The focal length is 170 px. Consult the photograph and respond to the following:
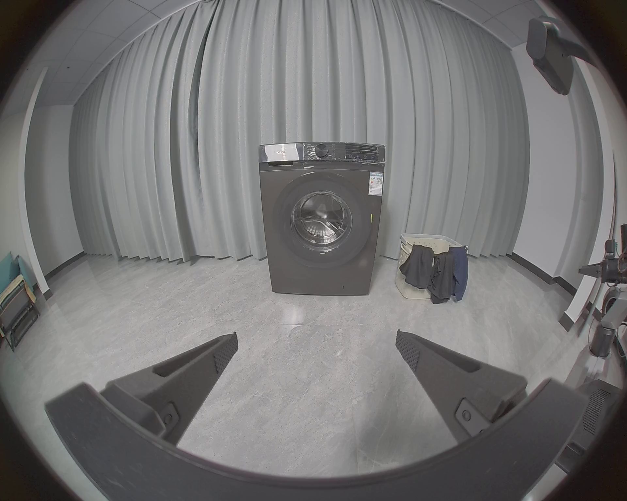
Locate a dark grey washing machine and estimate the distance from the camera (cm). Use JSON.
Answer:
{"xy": [322, 218], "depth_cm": 82.2}

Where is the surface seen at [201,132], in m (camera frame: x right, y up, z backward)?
(-0.866, 0.922, -1.010)

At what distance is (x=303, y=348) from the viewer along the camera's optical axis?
0.68 meters

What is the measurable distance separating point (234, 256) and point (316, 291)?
86.6 cm

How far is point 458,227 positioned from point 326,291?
1368 mm

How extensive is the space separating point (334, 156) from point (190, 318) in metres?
1.12

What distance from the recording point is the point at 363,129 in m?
1.04

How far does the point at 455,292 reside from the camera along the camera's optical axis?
31.95 inches

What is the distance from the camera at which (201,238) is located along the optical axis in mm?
1377

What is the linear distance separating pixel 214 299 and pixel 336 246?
0.81 metres

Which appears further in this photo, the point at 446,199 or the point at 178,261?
the point at 178,261

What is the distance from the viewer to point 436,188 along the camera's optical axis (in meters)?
1.20

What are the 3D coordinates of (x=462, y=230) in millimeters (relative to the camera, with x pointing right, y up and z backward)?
(1469, 198, -1345)

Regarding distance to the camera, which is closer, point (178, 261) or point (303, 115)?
point (303, 115)

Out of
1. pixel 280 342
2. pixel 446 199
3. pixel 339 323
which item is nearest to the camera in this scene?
pixel 280 342

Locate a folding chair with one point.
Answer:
[16,304]

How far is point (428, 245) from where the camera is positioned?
40.46 inches

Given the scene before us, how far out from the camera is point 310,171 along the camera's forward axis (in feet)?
2.37

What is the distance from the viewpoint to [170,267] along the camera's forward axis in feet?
4.25

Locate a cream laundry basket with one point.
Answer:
(424,243)
